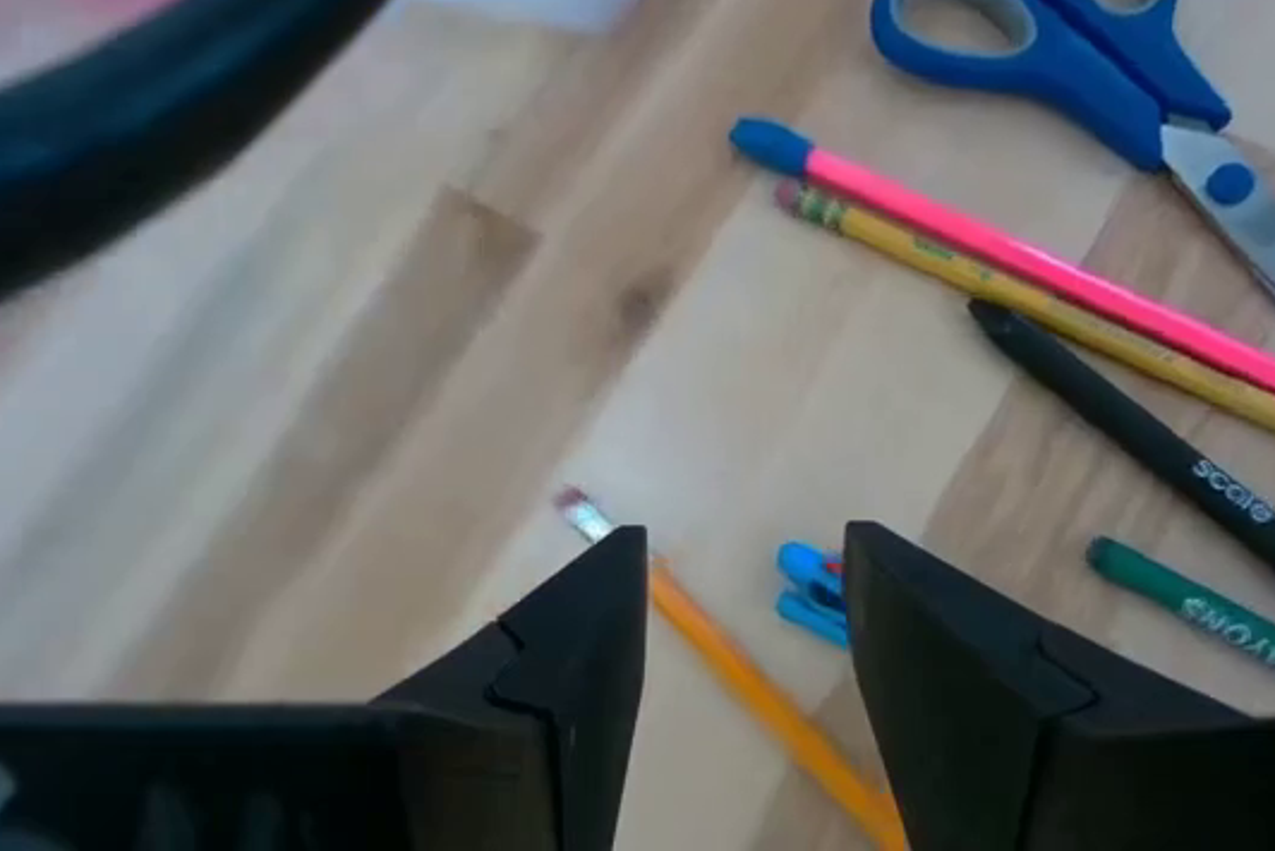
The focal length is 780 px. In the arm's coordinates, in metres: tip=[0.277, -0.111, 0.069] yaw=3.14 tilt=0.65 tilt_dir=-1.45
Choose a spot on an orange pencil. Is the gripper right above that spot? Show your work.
Orange pencil: at (868, 804)
Going straight down, the gripper lands at: (754, 605)
Error right in the image ~ 0.024 m
Error up in the image ~ -0.044 m
Image right, in the arm's axes = (cos(yaw), sin(yaw)) = (cos(3.14), sin(3.14)) = (-1.000, 0.002)
Image up, in the arm's axes = (-sin(yaw), cos(yaw)) = (-0.002, -1.000)
Move = error right * image right + error up * image up = 0.024 * (-1.000, 0.002) + (-0.044) * (-0.002, -1.000) = (-0.024, 0.044) m
Target = tip + move = (0.277, -0.111) + (-0.024, 0.044) = (0.253, -0.067) m
Distance to move = sqrt((-0.024)**2 + 0.044**2) = 0.050 m
Lined up (within 0.02 m)? 0.050 >= 0.02, so no
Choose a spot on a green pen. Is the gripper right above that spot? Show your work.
Green pen: at (1261, 638)
Going straight down, the gripper lands at: (754, 605)
Error right in the image ~ 0.109 m
Error up in the image ~ -0.010 m
Image right, in the arm's axes = (cos(yaw), sin(yaw)) = (cos(3.14), sin(3.14)) = (-1.000, 0.002)
Image up, in the arm's axes = (-sin(yaw), cos(yaw)) = (-0.002, -1.000)
Move = error right * image right + error up * image up = 0.109 * (-1.000, 0.002) + (-0.010) * (-0.002, -1.000) = (-0.109, 0.010) m
Target = tip + move = (0.277, -0.111) + (-0.109, 0.010) = (0.168, -0.101) m
Distance to move = sqrt((-0.109)**2 + 0.010**2) = 0.109 m
Lined up (within 0.02 m)? 0.109 >= 0.02, so no
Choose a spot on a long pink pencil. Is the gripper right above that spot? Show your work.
Long pink pencil: at (777, 147)
Going straight down, the gripper lands at: (754, 605)
Error right in the image ~ 0.011 m
Error up in the image ~ 0.123 m
Image right, in the arm's axes = (cos(yaw), sin(yaw)) = (cos(3.14), sin(3.14)) = (-1.000, 0.002)
Image up, in the arm's axes = (-sin(yaw), cos(yaw)) = (-0.002, -1.000)
Move = error right * image right + error up * image up = 0.011 * (-1.000, 0.002) + 0.123 * (-0.002, -1.000) = (-0.011, -0.123) m
Target = tip + move = (0.277, -0.111) + (-0.011, -0.123) = (0.266, -0.234) m
Distance to move = sqrt((-0.011)**2 + (-0.123)**2) = 0.123 m
Lined up (within 0.02 m)? 0.123 >= 0.02, so no
